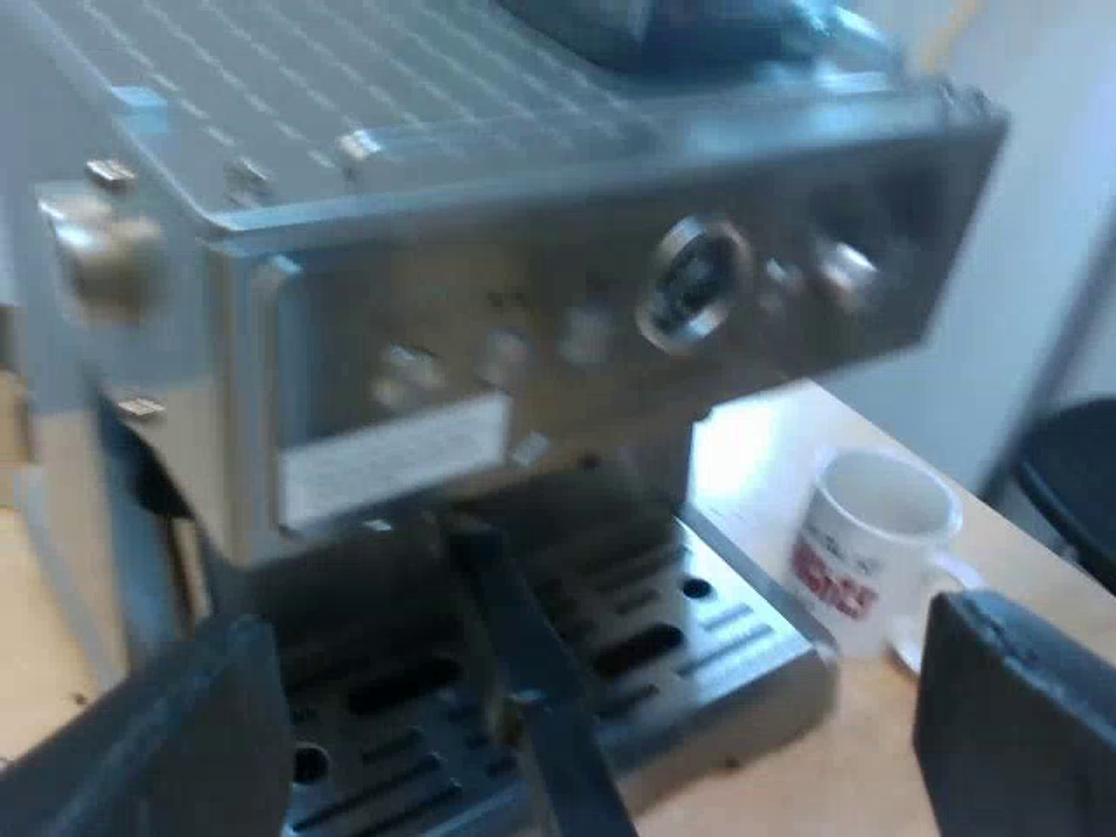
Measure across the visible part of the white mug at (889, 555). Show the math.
Real span ≈ 11.6 cm
Edges: (858, 656), (918, 465)
Span in pixels = √((918 − 858)² + (656 − 465)²) = 200 px
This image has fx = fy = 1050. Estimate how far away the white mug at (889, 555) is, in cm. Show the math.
Distance from the camera = focal length × real span ÷ span in pixels = 1050 × 11.6 ÷ 200 = 60.9 cm
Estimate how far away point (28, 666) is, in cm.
51.1
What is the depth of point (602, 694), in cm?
48.7
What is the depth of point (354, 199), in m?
0.243
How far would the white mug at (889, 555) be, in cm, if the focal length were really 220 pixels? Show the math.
Distance from the camera = focal length × real span ÷ span in pixels = 220 × 11.6 ÷ 200 = 12.8 cm
